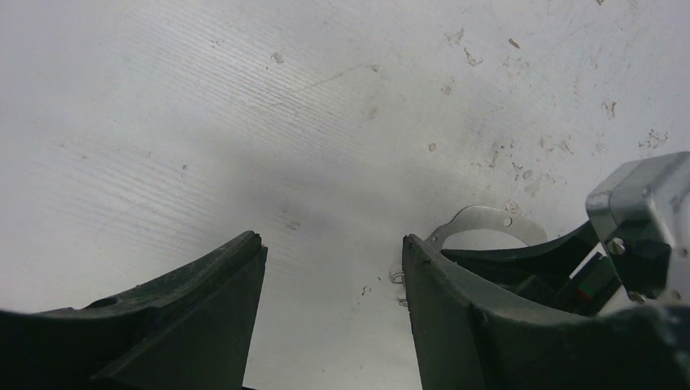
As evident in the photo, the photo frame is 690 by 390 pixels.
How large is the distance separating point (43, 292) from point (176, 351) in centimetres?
22.9

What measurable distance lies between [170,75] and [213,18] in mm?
46

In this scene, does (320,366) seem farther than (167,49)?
Yes

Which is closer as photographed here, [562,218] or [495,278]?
[495,278]

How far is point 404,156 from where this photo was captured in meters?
0.281

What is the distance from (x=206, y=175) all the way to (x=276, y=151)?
0.051 meters

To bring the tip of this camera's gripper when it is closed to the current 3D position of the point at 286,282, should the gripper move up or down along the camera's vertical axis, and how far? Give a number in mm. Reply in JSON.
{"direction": "down", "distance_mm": 48}

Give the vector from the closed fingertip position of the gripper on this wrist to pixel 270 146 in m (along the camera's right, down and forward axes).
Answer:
(-0.047, -0.055, 0.103)

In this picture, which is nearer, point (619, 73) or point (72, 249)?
point (72, 249)

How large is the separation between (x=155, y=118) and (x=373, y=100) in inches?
5.96

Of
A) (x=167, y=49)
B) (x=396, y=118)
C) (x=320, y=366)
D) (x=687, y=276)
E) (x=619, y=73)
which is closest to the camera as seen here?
(x=687, y=276)

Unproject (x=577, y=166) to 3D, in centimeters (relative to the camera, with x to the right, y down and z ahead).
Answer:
(22.1, -3.1, 32.8)

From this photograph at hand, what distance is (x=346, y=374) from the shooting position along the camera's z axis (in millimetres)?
305

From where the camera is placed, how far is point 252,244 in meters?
0.130

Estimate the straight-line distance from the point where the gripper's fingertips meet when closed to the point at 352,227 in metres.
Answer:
0.132

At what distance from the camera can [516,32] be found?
28.5 cm

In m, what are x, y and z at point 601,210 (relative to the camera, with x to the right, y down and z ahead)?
(0.093, 0.004, 0.126)

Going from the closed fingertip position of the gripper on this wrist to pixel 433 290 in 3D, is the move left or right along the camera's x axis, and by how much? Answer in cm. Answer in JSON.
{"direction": "right", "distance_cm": 3.0}

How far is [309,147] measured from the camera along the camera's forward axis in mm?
260

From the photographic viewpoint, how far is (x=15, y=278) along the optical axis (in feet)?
0.741

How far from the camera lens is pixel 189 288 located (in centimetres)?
8.4

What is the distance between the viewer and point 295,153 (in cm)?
25.8

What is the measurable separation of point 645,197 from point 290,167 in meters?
0.201

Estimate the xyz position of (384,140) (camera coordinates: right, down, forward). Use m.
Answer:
(0.032, -0.046, 0.274)

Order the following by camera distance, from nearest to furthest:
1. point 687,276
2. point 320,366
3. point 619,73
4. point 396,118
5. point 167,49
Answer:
point 687,276, point 167,49, point 396,118, point 320,366, point 619,73

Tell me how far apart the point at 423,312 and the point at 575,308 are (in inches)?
3.81

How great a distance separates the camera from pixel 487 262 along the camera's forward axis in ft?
0.758
